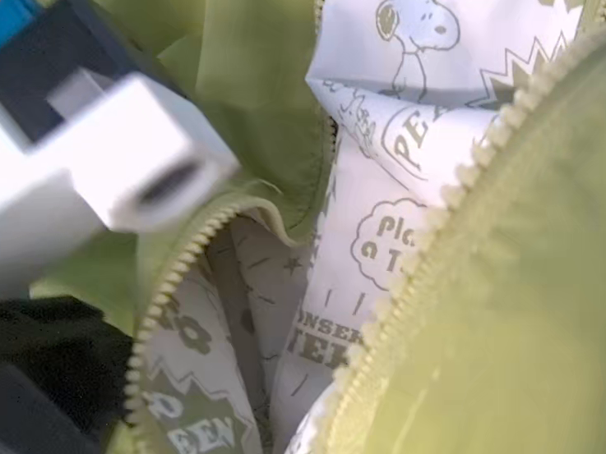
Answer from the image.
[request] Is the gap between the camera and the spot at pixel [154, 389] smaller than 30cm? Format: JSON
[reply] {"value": true}
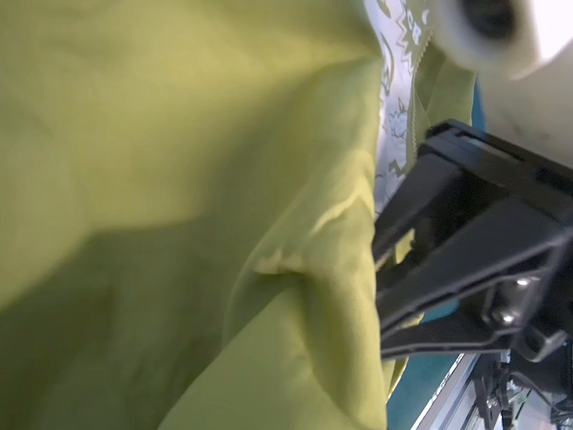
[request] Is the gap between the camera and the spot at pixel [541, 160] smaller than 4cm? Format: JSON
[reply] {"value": false}
